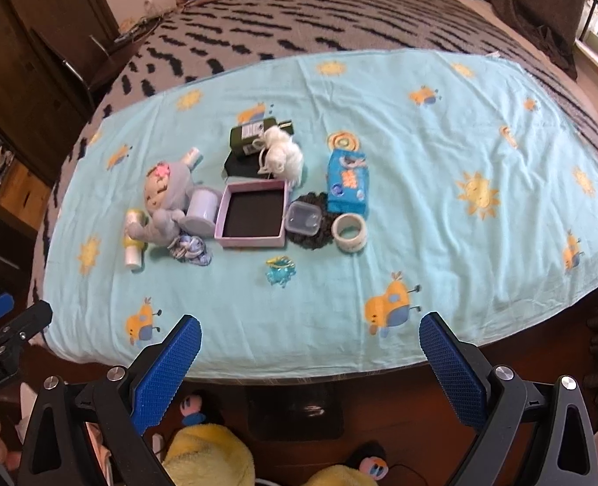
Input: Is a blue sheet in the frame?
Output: yes
